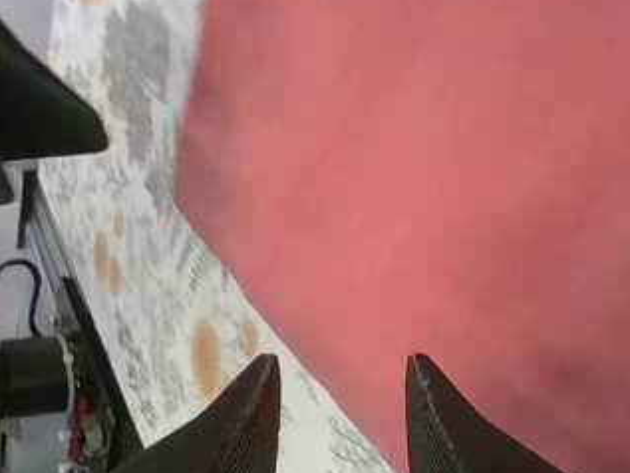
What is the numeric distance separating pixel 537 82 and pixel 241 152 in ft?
0.459

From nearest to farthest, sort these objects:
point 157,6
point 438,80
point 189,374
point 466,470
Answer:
point 466,470
point 438,80
point 189,374
point 157,6

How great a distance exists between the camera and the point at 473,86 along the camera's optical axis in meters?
0.188

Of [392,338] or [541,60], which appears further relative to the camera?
[392,338]

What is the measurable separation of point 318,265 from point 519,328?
0.083 metres

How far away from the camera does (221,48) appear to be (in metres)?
0.302

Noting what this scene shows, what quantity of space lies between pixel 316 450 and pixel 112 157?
322mm

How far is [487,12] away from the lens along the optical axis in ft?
0.613

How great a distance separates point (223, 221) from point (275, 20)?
3.05 inches

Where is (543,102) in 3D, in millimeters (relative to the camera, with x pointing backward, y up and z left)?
(-168, 29, -50)

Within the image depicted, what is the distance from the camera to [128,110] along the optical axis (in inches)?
20.59

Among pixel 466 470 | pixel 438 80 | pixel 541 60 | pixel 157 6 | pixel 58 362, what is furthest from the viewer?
pixel 58 362

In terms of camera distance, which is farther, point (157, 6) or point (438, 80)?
point (157, 6)

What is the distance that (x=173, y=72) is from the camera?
1.454ft

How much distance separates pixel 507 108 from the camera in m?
0.176

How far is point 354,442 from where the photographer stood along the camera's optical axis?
0.906ft

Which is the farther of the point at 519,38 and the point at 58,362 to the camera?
the point at 58,362

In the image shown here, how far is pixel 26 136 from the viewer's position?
258 mm

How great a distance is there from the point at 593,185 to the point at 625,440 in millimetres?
50

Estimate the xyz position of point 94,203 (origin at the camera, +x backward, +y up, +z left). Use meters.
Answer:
(-0.601, 0.024, 0.167)

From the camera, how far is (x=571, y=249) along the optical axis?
0.157 meters

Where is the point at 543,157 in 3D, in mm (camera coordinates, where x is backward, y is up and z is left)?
(-165, 17, -49)

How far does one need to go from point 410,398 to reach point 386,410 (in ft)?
0.277
